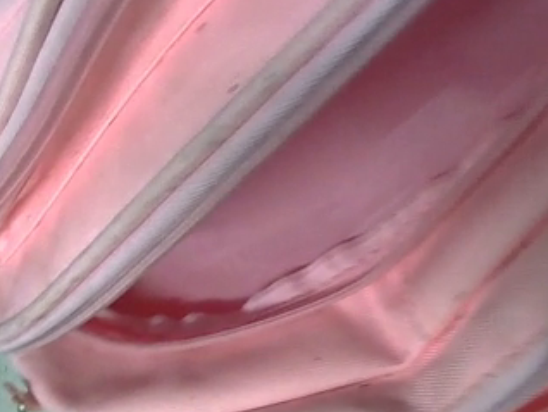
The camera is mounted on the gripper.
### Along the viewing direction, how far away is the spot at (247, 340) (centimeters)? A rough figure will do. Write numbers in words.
Eighteen centimetres.

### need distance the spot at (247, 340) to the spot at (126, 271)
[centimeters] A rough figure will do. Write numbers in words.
Four centimetres.

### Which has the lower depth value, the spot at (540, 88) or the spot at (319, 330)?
The spot at (540, 88).

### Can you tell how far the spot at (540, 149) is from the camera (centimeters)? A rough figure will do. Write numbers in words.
Fourteen centimetres.

